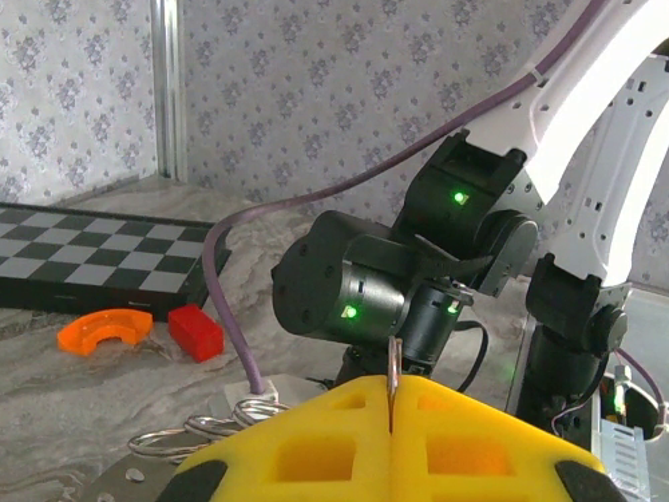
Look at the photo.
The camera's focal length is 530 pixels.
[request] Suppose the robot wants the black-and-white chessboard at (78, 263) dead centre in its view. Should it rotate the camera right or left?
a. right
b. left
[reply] b
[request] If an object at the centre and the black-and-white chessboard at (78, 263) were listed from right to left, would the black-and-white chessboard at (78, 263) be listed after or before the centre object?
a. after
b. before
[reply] a
